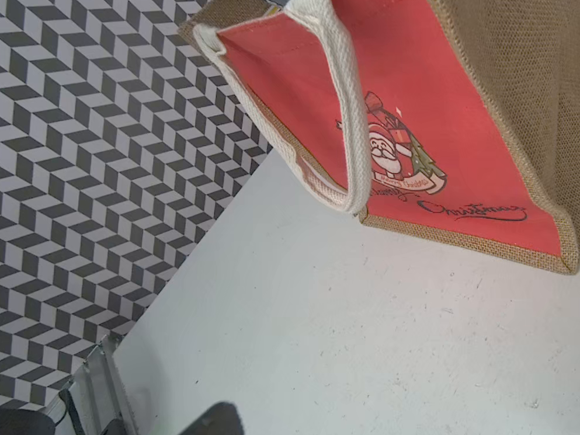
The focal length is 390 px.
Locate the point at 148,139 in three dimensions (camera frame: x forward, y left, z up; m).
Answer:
(0.699, 0.209, 0.117)

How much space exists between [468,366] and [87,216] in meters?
0.598

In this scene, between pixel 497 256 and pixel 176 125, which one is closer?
pixel 497 256

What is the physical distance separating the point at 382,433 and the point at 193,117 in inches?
22.53

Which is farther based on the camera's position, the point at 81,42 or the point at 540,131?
the point at 81,42

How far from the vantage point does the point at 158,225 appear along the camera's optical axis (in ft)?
2.412

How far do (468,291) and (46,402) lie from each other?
0.679m

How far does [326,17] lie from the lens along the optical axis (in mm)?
169

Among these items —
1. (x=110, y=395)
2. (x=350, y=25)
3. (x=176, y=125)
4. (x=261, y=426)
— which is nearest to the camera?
(x=350, y=25)

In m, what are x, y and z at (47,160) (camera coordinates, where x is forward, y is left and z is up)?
(0.649, 0.316, 0.077)

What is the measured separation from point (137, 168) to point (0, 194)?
15.5 centimetres

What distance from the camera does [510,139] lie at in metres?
0.177

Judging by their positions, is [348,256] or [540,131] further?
[348,256]

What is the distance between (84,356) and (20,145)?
1.019 feet

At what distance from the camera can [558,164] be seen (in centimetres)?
21.8

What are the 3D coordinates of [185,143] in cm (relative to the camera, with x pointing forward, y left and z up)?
(72.4, 16.2, 11.8)

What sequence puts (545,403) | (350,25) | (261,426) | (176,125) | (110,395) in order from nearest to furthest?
(350,25) → (545,403) → (261,426) → (110,395) → (176,125)

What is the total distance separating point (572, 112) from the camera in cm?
22.0

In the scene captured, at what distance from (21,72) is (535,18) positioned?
2.083 feet

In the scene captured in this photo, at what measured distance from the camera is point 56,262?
68.8 cm

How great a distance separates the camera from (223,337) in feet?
1.607

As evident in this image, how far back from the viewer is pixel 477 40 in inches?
6.29

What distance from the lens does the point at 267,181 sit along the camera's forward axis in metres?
0.648
